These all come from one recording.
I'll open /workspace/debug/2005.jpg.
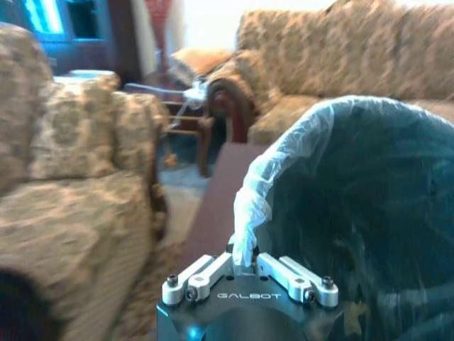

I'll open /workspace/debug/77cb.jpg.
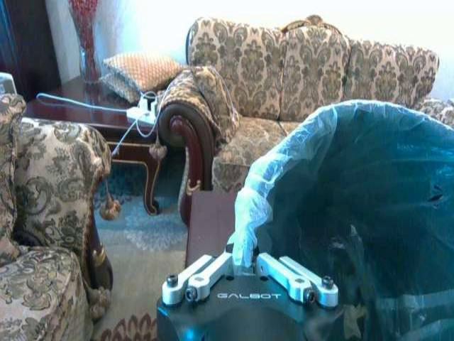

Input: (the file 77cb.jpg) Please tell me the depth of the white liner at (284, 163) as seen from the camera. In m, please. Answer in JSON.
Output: {"estimate_m": 0.18}
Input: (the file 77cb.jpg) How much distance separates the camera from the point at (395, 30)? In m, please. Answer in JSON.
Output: {"estimate_m": 1.98}
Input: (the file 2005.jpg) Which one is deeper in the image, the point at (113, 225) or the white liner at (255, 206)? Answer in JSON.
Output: {"estimate": "point at (113, 225)"}
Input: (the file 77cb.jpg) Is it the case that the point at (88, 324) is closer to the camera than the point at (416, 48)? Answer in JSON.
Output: {"estimate": true}
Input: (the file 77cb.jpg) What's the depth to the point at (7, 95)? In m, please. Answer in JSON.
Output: {"estimate_m": 0.75}
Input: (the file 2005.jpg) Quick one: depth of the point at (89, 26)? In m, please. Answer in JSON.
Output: {"estimate_m": 2.14}
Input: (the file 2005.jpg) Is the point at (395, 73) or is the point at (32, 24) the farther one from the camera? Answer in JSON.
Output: {"estimate": "point at (32, 24)"}
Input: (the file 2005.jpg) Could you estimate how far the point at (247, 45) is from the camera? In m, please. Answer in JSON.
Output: {"estimate_m": 1.94}
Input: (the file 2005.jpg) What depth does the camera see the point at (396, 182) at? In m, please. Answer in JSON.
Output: {"estimate_m": 0.23}
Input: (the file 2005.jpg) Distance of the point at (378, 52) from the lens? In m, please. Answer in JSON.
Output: {"estimate_m": 1.78}
